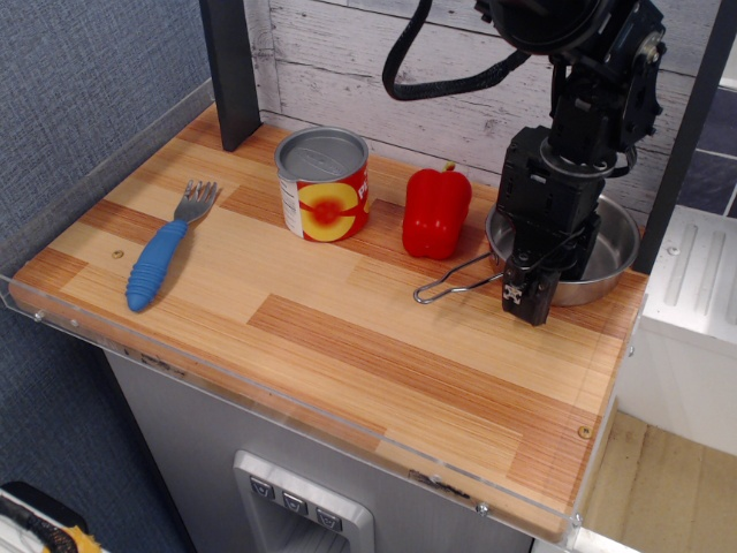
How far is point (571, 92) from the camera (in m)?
0.35
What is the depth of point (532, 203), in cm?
39.3
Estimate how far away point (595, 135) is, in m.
0.35
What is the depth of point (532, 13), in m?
0.25
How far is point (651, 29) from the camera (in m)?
0.32
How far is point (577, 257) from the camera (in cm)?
44.1
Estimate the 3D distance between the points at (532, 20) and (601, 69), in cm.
5.9
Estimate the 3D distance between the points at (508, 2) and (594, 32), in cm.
6.7
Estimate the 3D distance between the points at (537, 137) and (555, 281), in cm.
8.1
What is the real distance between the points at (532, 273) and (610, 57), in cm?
12.9
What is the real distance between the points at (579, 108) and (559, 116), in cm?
1.3
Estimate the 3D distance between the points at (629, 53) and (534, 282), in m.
0.13
